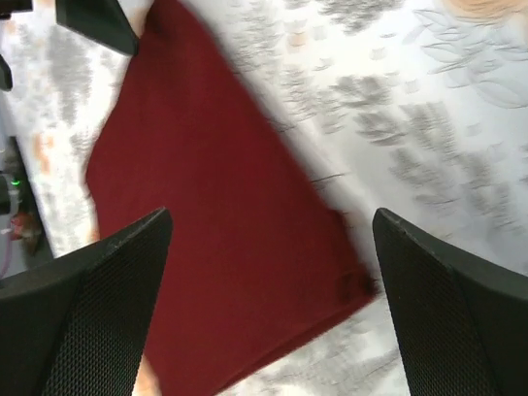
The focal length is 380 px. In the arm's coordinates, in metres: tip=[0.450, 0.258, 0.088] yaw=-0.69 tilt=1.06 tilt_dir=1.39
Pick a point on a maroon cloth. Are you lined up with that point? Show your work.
Maroon cloth: pixel (265, 272)
Where the gripper would land, going straight down: (357, 203)
Offset right in the picture ≈ -0.063 m
Offset up in the picture ≈ -0.048 m
Picture right, in the arm's axes = (cos(yaw), sin(yaw)) = (cos(-0.69), sin(-0.69)) = (0.771, -0.637)
Picture up, in the arm's axes = (-sin(yaw), cos(yaw)) = (0.637, 0.771)
Move = offset right × picture right + offset up × picture up = -0.063 × (0.771, -0.637) + (-0.048) × (0.637, 0.771) = (-0.079, 0.003) m
Goal = tip + move = (0.450, 0.258) + (-0.079, 0.003) = (0.371, 0.261) m
Length of the move = √((-0.079)² + 0.003²) = 0.079 m
Lined up (within 0.02 m)? 0.079 ≥ 0.02, so no
